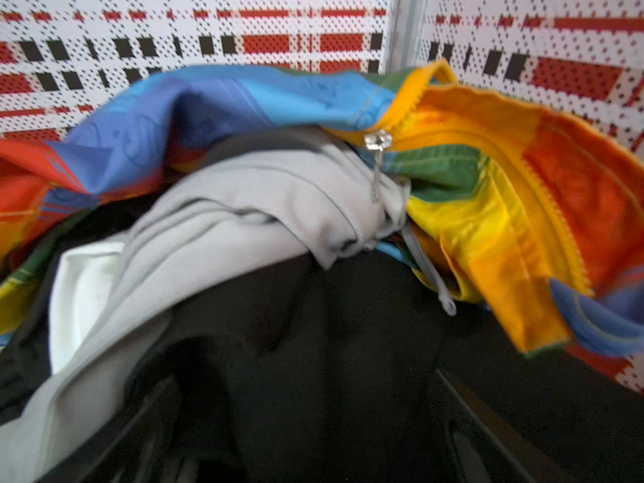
Comparing how far the surface at [60, 229] and the surface at [579, 313] are from the camera, the nearer is the surface at [579, 313].
The surface at [155, 392] has a depth from the camera of 0.075 metres.
The distance of the surface at [597, 429] from the surface at [60, 229] is about 0.263 metres.
Checking the surface at [104, 191] against the surface at [597, 429], the one with less depth is the surface at [104, 191].
Straight-line distance, the surface at [155, 392] to the surface at [570, 175]: 0.151 metres.
